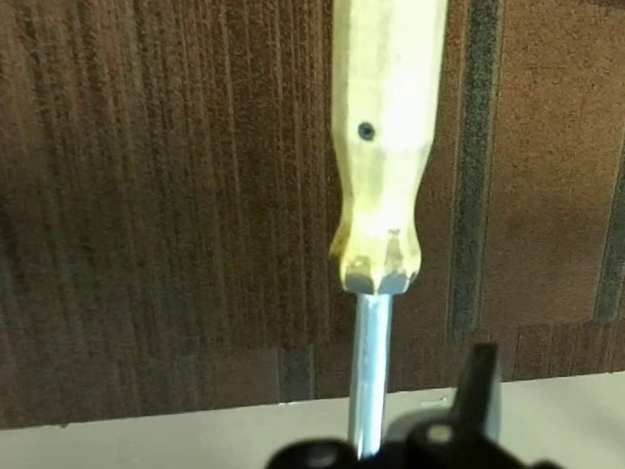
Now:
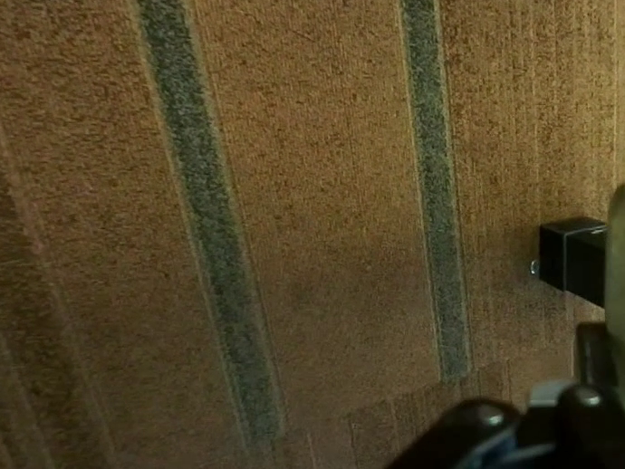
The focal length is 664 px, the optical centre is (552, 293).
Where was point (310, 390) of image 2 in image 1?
[499, 301]
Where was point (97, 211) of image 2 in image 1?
hidden
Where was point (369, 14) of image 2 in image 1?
[621, 25]
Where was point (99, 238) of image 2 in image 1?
hidden
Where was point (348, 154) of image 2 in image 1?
[576, 128]
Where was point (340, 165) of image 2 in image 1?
[568, 136]
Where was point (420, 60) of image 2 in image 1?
out of view
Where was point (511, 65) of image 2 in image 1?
out of view
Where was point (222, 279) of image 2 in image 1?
[466, 203]
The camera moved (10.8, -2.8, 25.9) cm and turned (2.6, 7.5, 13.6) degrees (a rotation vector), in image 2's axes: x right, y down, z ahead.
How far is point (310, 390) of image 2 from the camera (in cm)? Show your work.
Same point in image 1: (499, 301)
Lens distortion: small
With the camera's turn undone = (499, 301) rotated by (-2.6, -7.5, -13.6) degrees = (418, 354)
Parallax in x = 418 − 310 = 108 px
Pixels from centre = 418 − 552 = -134 px
Depth = (focal length × move right − pixels from centre × move ahead) / parallax = (664 × 10.8 − (-134) × 25.9) / 108 = (7171.2 − (-3470.6)) / 108 = 10641.8 / 108 = 98.5 cm
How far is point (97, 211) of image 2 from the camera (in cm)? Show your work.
Same point in image 1: hidden, so can't triangulate
Depth ≈ 77.4 cm
